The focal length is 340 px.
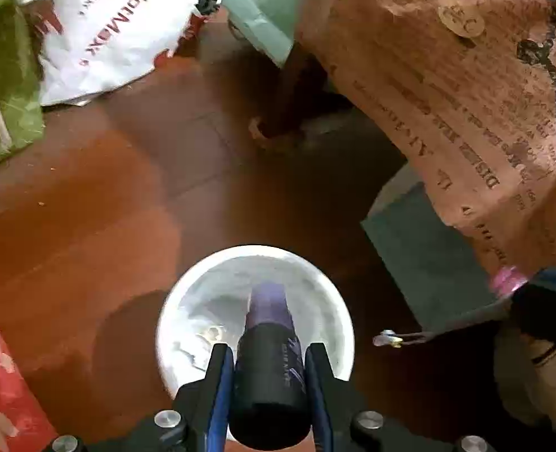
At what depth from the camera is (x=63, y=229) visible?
44.3 cm

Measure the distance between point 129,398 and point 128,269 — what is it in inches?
7.15

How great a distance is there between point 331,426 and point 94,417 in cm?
44.2

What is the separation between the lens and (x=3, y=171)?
43.9 centimetres

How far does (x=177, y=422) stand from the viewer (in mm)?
70

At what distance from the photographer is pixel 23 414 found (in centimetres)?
27.3

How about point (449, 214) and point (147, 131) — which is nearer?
point (449, 214)

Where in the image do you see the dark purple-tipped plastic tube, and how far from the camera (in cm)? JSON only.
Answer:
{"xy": [268, 377], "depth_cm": 9.5}

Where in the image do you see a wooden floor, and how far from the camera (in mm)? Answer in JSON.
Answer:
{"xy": [114, 199], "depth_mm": 485}

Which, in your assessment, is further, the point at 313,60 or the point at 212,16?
the point at 212,16

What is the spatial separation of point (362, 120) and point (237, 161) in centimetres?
30.8

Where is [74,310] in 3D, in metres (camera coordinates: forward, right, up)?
(0.408, -0.286, -0.110)

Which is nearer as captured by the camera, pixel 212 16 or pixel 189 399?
pixel 189 399

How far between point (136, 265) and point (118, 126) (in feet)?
0.833

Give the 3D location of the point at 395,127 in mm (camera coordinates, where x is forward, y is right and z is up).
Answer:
(311, 114, 98)

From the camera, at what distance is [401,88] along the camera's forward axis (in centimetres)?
29.4

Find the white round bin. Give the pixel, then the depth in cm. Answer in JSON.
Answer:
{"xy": [337, 311], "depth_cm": 32.9}

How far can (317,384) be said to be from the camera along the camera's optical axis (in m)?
0.090

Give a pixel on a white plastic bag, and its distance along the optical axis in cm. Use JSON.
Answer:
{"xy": [114, 31], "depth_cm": 46.4}

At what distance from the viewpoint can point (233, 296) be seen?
45.3 centimetres

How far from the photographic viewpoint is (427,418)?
50.0 centimetres
